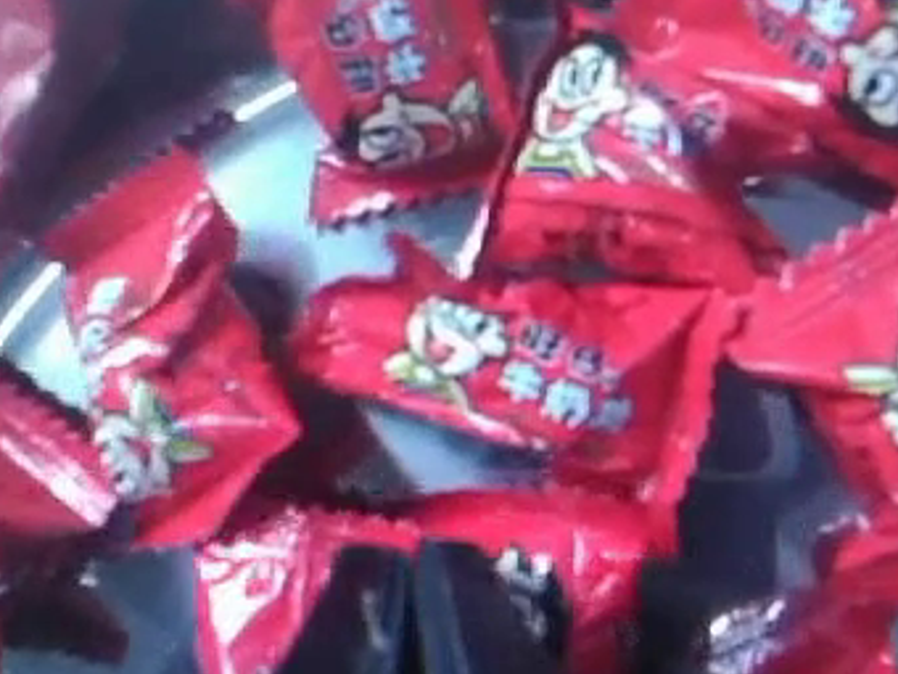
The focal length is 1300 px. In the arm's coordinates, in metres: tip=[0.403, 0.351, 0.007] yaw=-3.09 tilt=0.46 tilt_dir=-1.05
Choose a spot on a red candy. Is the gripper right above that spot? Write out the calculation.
Red candy: pixel (542, 551)
Spot straight below the gripper: (430, 621)
Offset right in the image ≈ 0.011 m
Offset up in the image ≈ 0.007 m
Image right, in the arm's axes = (cos(yaw), sin(yaw)) = (cos(-3.09), sin(-3.09)) = (-0.999, -0.052)
Image up, in the arm's axes = (-sin(yaw), cos(yaw)) = (0.052, -0.999)
Move = offset right × image right + offset up × image up = 0.011 × (-0.999, -0.052) + 0.007 × (0.052, -0.999) = (-0.011, -0.008) m
Goal = tip + move = (0.403, 0.351) + (-0.011, -0.008) = (0.392, 0.343) m
Length of the move = √((-0.011)² + (-0.008)²) = 0.014 m
Lined up (within 0.02 m)? 0.014 < 0.02, so yes
